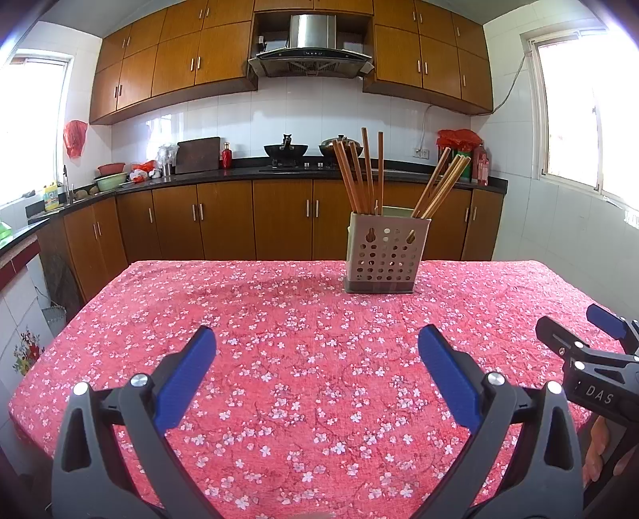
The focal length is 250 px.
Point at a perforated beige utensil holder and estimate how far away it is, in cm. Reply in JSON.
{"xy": [384, 251], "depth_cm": 40.0}
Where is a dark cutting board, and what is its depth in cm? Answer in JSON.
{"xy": [198, 155], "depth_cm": 179.4}
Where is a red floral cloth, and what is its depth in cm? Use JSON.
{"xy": [318, 406], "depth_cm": 22.0}
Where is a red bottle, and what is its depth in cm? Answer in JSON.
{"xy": [227, 155], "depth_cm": 180.2}
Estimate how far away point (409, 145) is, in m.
1.93
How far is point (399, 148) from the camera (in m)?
1.94
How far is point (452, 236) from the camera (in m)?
1.68
